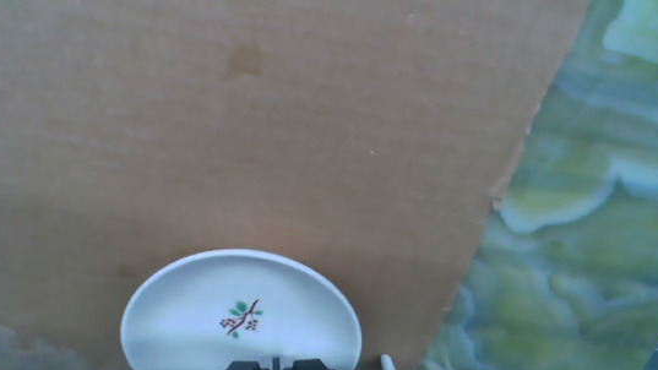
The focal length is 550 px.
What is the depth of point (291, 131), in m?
0.20
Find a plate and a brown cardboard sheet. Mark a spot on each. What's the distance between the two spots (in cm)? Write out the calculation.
Plate: at (235, 305), depth ≈ 22.5 cm
Brown cardboard sheet: at (129, 134), depth ≈ 20.2 cm
Gap in the image plane ≈ 7.6 cm
Depth gap = 22.5 - 20.2 = 2.3 cm
Distance = √(gap in the image plane² + depth gap²) = √(7.6² + 2.3²) = 7.9 cm
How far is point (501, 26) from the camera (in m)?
0.18
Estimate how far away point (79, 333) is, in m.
0.26
